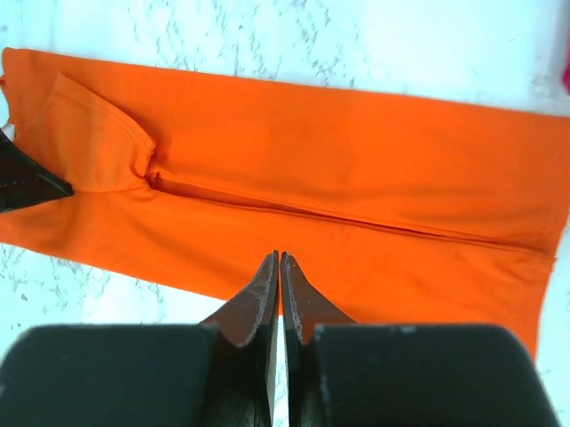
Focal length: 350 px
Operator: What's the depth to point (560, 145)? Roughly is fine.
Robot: 11 inches
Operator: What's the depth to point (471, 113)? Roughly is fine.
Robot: 12 inches
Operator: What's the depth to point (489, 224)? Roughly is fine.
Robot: 12 inches
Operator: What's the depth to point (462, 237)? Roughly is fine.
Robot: 12 inches
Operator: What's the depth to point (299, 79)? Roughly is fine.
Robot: 13 inches
